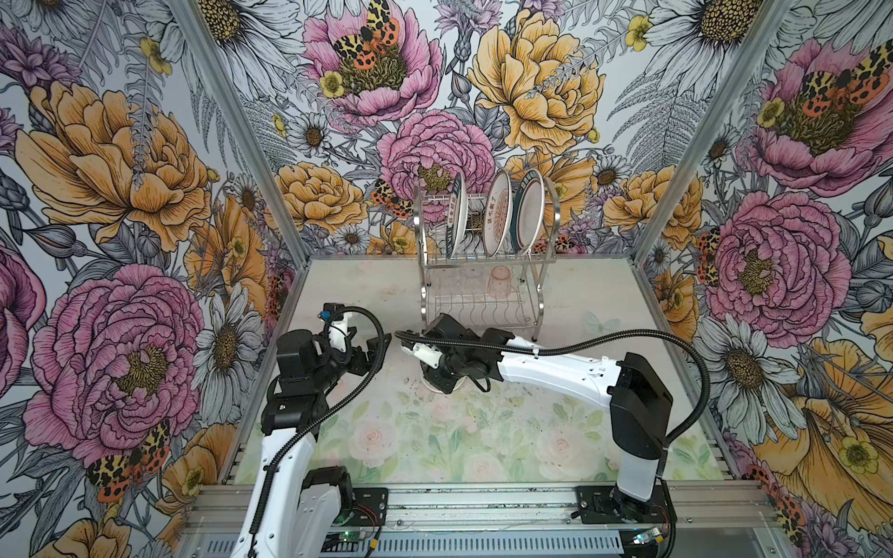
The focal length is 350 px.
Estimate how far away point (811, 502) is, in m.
0.675
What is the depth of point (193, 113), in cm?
77.0
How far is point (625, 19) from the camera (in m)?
0.772
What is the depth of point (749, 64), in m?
0.799
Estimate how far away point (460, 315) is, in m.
1.031
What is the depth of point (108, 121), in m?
0.577
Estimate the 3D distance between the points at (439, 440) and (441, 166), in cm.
74.2
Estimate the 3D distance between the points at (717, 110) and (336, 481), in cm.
120.4
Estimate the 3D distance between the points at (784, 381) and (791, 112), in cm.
55.0
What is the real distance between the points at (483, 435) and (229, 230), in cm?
81.1
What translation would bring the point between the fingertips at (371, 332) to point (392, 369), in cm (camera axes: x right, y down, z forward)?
0.9, 12.7, 19.3
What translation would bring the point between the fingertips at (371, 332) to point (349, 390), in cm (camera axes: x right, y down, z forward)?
-9.5, 17.1, 14.7
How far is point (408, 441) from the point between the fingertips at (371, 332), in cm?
28.6
